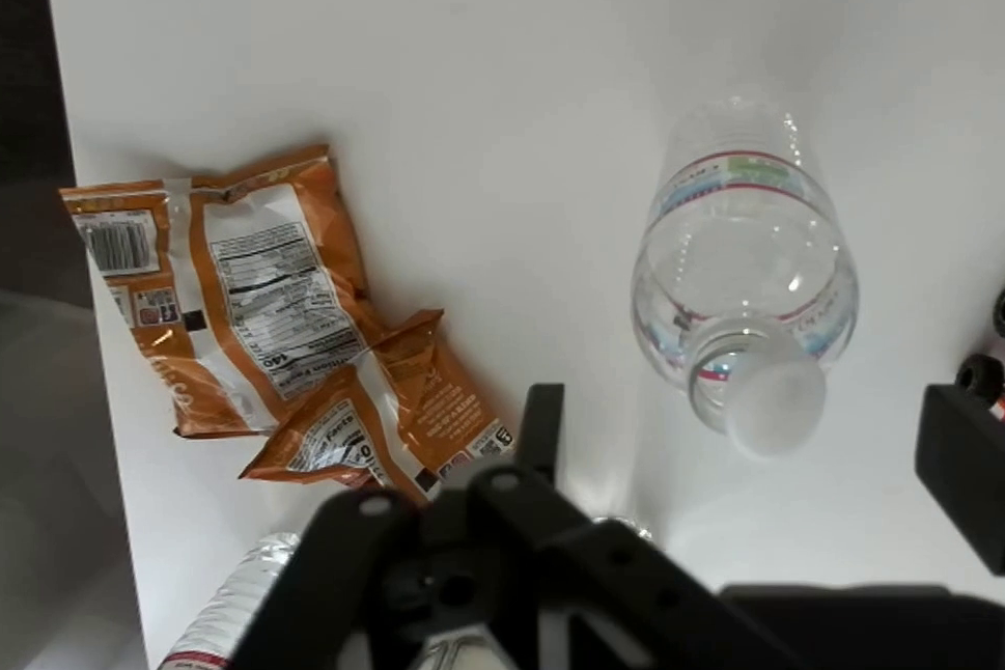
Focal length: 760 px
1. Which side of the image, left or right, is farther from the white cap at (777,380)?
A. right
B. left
B
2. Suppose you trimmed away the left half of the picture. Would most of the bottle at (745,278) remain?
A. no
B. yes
B
